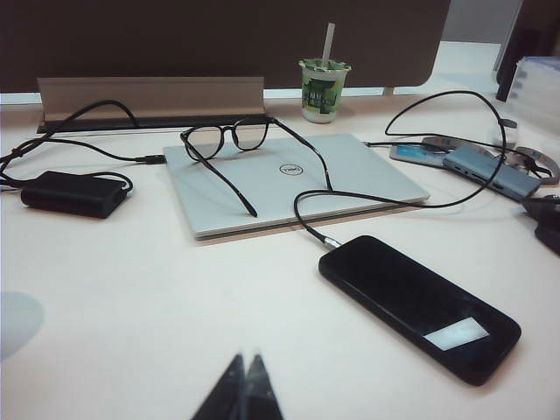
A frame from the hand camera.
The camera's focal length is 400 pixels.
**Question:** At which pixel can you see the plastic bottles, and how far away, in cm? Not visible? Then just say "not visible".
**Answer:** not visible

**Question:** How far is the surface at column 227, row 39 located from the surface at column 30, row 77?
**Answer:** Close to 33.1 cm.

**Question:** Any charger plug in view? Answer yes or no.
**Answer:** yes

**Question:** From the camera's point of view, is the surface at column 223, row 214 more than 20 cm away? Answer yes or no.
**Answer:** yes

